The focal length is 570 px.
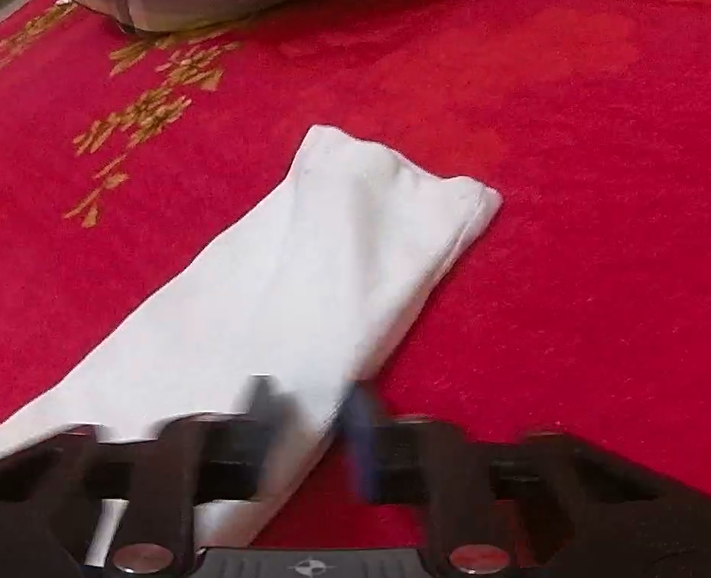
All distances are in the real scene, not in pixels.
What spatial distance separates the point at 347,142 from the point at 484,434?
5.30 inches

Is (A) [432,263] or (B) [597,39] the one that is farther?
(B) [597,39]

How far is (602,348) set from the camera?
0.157 m

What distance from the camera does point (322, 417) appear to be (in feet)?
0.537

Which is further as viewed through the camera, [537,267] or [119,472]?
[537,267]

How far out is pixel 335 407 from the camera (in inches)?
6.47

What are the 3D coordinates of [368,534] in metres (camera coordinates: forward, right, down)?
(0.143, 0.004, 0.066)

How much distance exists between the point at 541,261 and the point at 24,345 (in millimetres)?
234

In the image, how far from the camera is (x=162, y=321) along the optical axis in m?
0.219

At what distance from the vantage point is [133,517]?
6.5 cm

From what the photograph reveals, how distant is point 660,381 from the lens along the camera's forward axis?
0.144 meters

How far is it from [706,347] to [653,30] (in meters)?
0.202

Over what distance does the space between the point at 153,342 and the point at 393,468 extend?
0.487 ft

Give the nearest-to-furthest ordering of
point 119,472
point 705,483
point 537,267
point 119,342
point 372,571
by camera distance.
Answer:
1. point 372,571
2. point 119,472
3. point 705,483
4. point 537,267
5. point 119,342

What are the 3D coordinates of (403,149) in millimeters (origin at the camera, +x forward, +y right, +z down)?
(252, 22, -62)

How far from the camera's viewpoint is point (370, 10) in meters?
0.376

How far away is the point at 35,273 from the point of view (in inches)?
11.28

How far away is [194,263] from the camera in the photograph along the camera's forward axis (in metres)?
0.237

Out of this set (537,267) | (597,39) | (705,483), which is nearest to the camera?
(705,483)

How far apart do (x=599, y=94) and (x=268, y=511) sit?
219 mm

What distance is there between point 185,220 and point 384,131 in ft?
0.348

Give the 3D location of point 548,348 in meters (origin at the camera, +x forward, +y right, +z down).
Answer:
(0.164, 0.058, 0.018)

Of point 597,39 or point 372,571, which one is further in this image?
point 597,39
